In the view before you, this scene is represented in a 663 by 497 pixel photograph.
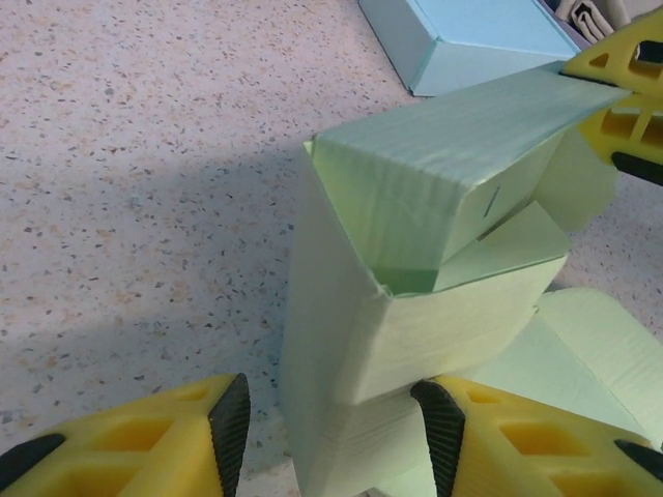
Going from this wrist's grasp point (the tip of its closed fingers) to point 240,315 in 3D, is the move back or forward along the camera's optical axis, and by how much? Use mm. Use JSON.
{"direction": "forward", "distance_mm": 77}

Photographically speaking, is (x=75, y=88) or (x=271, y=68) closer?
(x=75, y=88)

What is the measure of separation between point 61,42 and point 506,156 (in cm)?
23.8

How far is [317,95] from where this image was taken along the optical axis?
10.10 inches

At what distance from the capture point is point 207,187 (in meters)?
0.196

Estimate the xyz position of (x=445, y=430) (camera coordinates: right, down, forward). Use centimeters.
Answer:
(2.2, 3.5, 7.8)

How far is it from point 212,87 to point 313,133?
63 millimetres

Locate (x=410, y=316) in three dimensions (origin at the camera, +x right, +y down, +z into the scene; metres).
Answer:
(0.015, 0.013, 0.075)

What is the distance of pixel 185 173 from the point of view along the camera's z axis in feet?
0.644

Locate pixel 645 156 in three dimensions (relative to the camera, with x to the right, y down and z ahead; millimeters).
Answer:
(105, -30, 133)

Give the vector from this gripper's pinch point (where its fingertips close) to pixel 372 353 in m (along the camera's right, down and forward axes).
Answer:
(0.007, -0.013, -0.013)

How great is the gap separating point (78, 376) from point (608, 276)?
0.299 metres

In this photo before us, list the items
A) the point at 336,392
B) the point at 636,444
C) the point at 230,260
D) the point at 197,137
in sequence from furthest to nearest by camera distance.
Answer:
the point at 197,137 → the point at 230,260 → the point at 336,392 → the point at 636,444

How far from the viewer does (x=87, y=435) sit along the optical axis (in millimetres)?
63

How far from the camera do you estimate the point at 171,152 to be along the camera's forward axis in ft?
0.654

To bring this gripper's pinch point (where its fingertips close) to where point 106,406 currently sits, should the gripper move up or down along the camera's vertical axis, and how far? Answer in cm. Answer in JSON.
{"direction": "down", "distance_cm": 2.1}

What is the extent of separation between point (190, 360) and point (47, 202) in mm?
91

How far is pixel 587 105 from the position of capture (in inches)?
4.41

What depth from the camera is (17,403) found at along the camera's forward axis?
0.431ft

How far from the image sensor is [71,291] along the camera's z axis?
153mm

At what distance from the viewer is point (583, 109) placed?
0.357ft

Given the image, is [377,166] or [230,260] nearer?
[377,166]

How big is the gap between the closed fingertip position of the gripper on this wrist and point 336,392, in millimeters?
1

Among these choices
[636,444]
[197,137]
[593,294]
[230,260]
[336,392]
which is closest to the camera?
[636,444]

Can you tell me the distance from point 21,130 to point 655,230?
41.2 cm

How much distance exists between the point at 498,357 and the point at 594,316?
7.6cm

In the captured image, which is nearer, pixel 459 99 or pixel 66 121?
pixel 459 99
